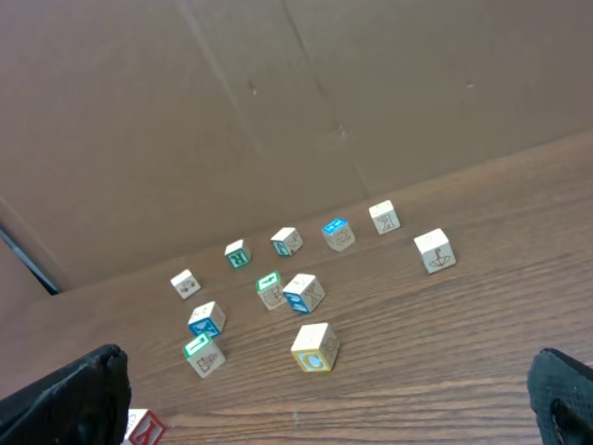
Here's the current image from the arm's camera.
1. Measure the width of the block at (x=315, y=345) from the image. In centimetres, please. Round it. Reply in plain English.
I'd put it at 4 cm.
